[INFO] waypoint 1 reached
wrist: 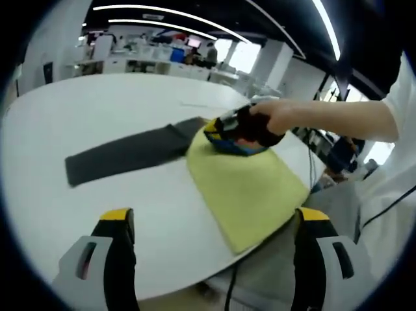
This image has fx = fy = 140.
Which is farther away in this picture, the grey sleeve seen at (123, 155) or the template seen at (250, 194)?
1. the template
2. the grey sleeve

1. the template

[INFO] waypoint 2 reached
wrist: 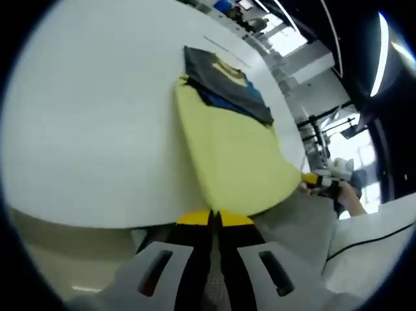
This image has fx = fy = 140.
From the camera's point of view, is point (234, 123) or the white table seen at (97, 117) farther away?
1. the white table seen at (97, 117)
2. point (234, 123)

2. point (234, 123)

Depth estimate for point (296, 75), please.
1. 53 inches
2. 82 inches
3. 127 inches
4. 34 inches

3. 127 inches

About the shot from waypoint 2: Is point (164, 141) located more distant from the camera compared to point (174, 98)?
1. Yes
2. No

2. No

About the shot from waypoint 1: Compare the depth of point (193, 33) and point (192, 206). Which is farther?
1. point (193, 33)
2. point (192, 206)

1. point (193, 33)

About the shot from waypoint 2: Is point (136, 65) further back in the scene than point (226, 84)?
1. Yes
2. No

2. No

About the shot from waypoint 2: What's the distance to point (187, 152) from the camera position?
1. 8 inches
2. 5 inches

1. 8 inches

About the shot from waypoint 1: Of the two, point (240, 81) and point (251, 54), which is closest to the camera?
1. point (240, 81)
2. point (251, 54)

1. point (240, 81)

